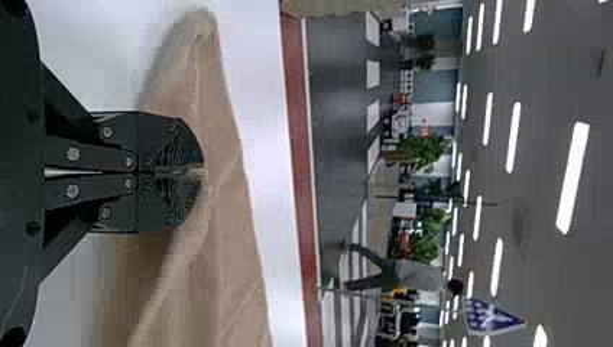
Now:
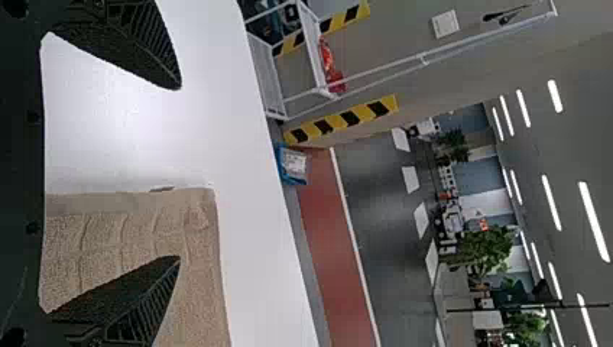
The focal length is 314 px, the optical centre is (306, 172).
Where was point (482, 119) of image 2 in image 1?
[456, 27]
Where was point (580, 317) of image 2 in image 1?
[474, 212]
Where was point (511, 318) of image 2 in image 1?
[423, 211]
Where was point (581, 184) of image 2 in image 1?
[517, 104]
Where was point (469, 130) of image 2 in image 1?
[440, 37]
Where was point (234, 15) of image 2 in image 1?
out of view
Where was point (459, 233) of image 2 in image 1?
[402, 134]
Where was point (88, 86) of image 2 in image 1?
out of view
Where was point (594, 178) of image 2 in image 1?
[528, 101]
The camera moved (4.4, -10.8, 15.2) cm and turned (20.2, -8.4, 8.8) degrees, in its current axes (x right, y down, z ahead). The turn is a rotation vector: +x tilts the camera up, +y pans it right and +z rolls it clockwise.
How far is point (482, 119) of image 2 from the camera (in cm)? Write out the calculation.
Match in image 1: (456, 27)
Lens distortion: small
Without the rotation = (456, 27) rotated by (-20.2, 8.4, -8.8) degrees = (481, 117)
Shift in y = 117 - 119 = -2 px, too small to triangulate
Estimated depth ≈ 1231.9 cm
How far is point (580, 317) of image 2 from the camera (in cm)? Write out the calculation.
Match in image 1: (474, 212)
Lens distortion: small
Without the rotation = (474, 212) rotated by (-20.2, 8.4, -8.8) degrees = (577, 308)
Shift in y = 308 - 317 = -9 px, too small to triangulate
Estimated depth ≈ 677.1 cm
